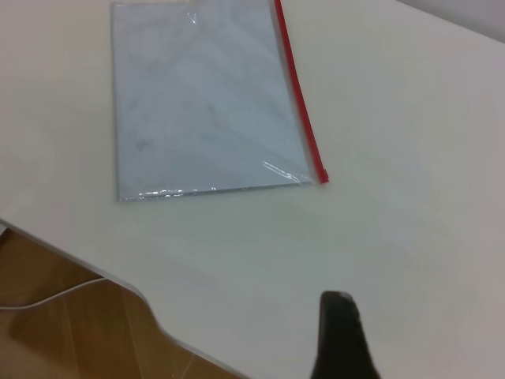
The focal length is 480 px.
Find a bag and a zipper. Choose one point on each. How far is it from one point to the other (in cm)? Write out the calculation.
Bag: at (201, 103), depth ≈ 59.6 cm
Zipper: at (299, 94), depth ≈ 61.9 cm
Gap in the image plane ≈ 12.5 cm
Depth gap = 61.9 − 59.6 = 2.3 cm
Total distance = √(gap in the image plane² + depth gap²) = √(12.5² + 2.3²) = 12.7 cm
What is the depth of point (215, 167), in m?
0.551
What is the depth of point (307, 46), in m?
0.664
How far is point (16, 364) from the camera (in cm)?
123.0
